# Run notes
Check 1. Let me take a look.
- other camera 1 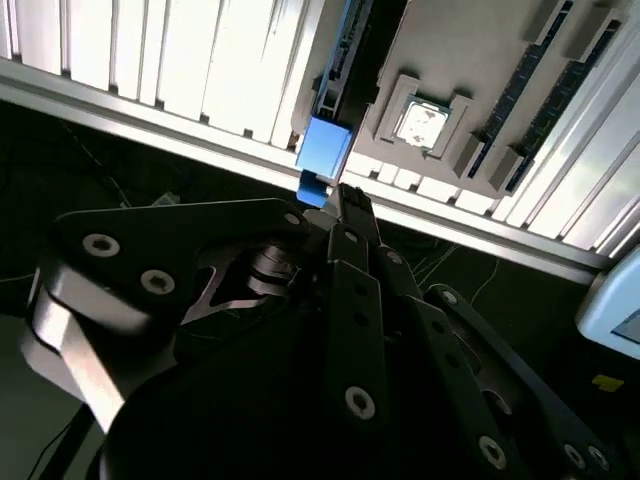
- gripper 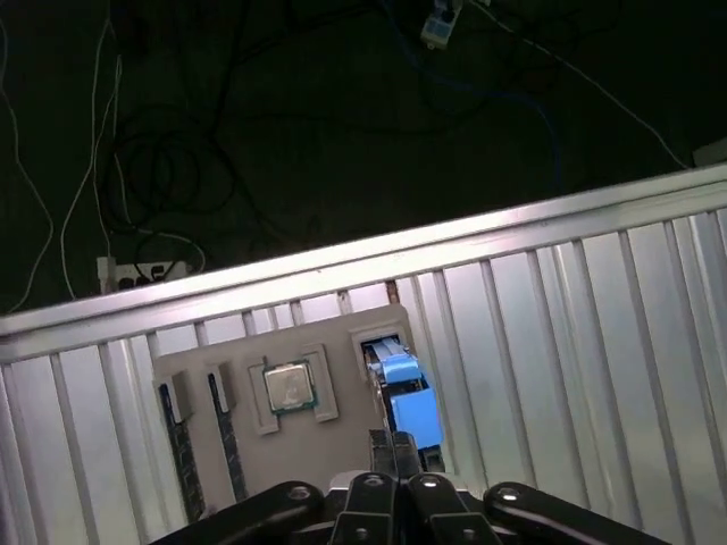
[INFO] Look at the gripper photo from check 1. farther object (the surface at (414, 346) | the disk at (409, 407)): the surface at (414, 346)
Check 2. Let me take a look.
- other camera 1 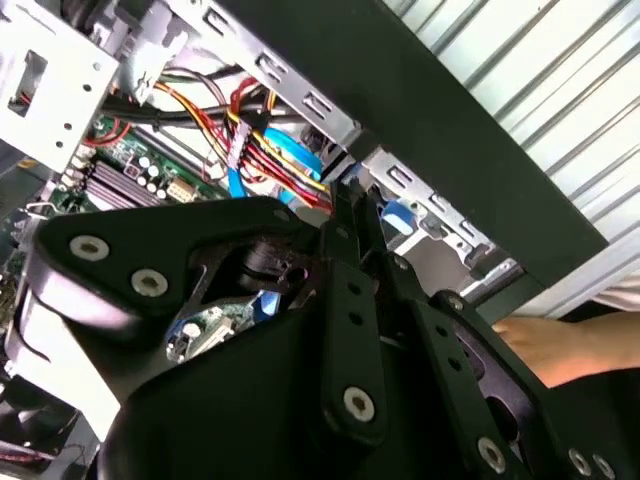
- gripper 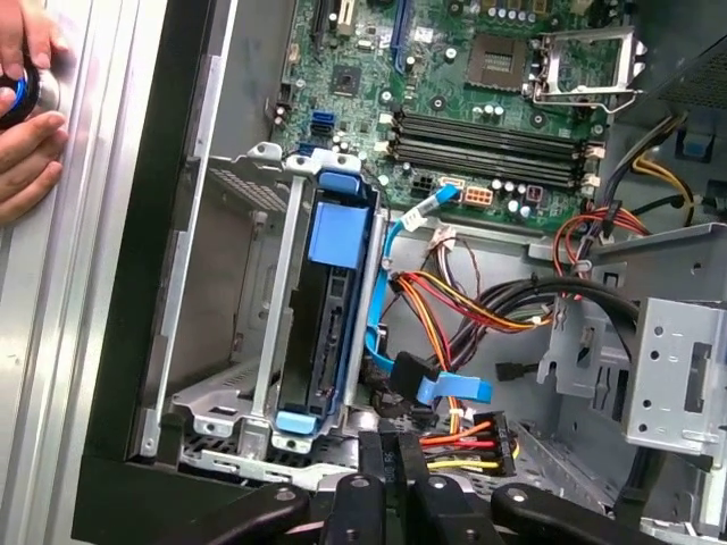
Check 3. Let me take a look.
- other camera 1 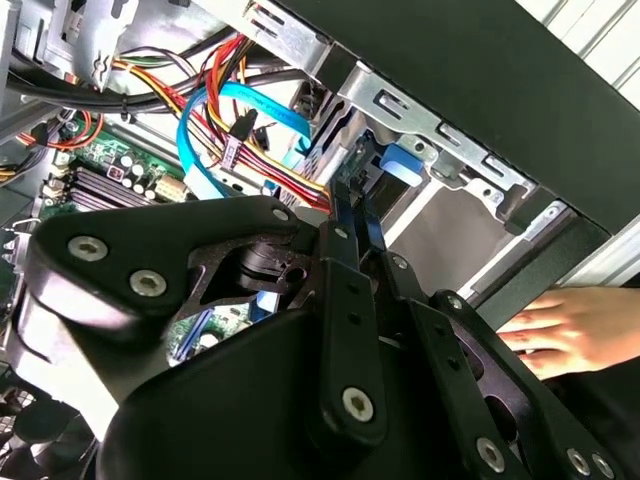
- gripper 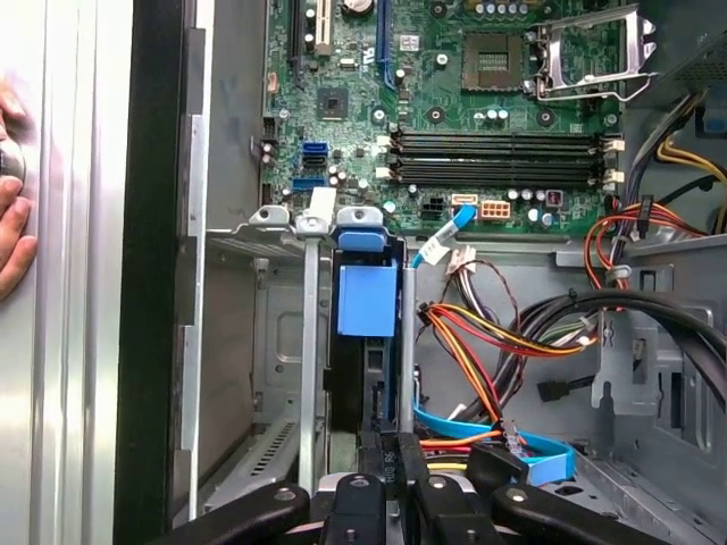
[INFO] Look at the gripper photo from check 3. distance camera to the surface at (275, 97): 31.4 centimeters
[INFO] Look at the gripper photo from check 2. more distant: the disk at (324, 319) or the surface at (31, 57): the surface at (31, 57)
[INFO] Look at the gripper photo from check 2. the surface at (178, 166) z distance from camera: 18.4 centimeters
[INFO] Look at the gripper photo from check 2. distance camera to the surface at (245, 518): 9.2 centimeters
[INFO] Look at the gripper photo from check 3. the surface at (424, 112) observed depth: 31.1 centimeters
